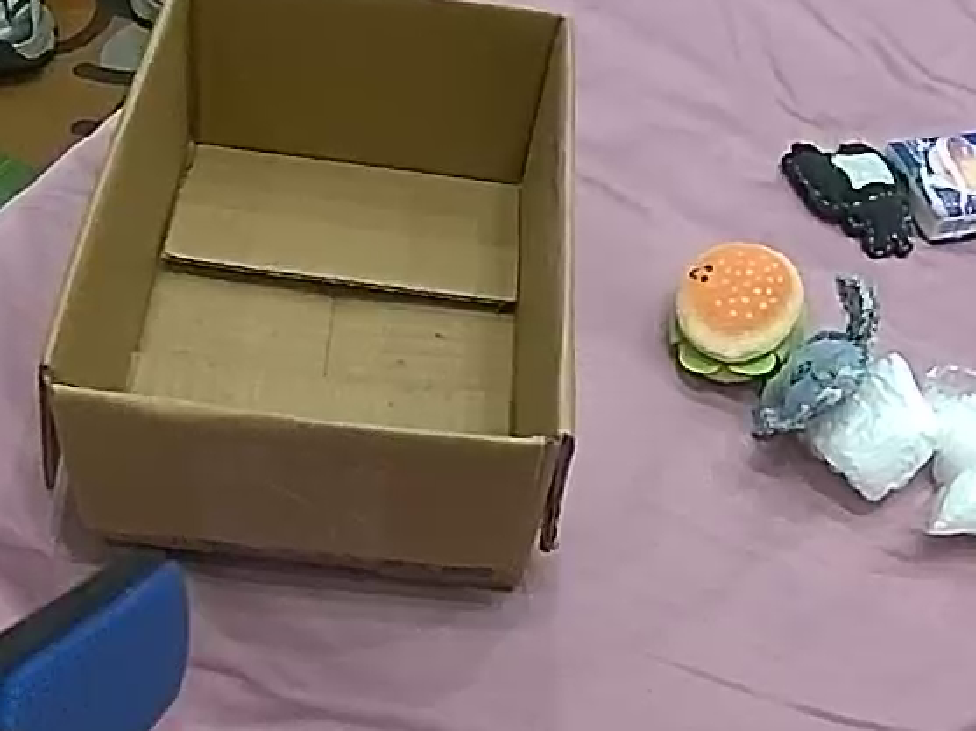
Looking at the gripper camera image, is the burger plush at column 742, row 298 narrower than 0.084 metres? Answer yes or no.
Yes
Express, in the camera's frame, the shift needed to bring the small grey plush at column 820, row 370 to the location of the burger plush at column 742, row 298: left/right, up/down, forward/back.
Left 0.026 metres, then up 0.025 metres, then forward 0.035 metres
